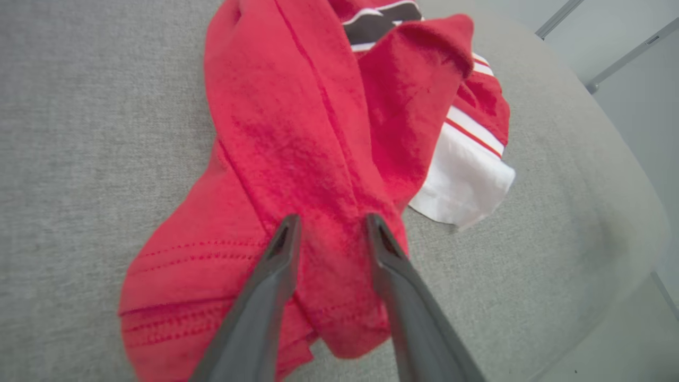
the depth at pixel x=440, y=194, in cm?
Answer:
15.9 centimeters
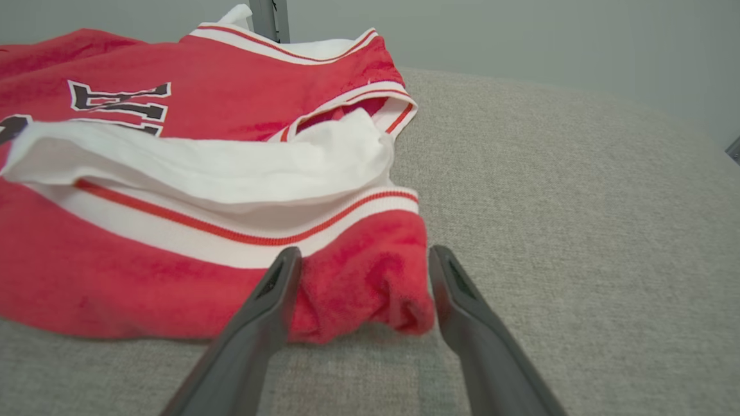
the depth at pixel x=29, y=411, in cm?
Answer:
7.7 centimeters
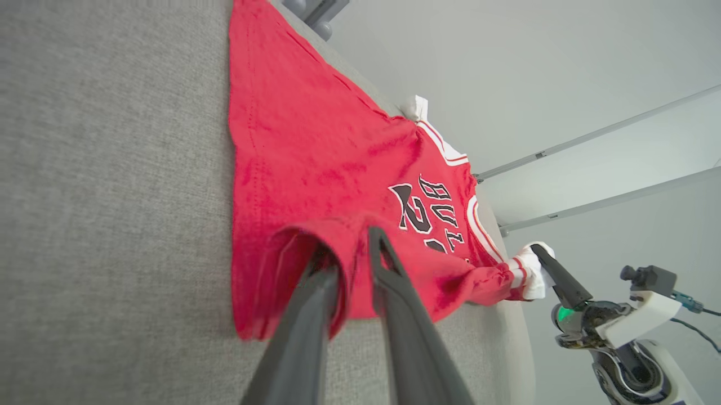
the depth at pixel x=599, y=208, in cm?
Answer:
107.8 centimeters
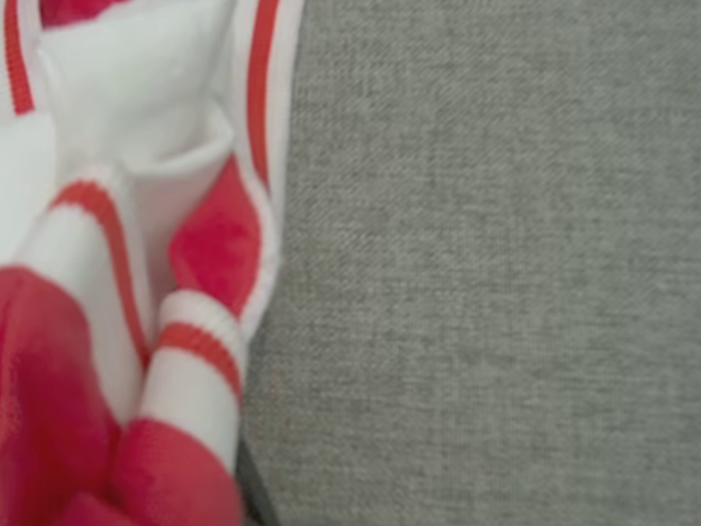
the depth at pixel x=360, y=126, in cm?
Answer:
12.7 centimeters
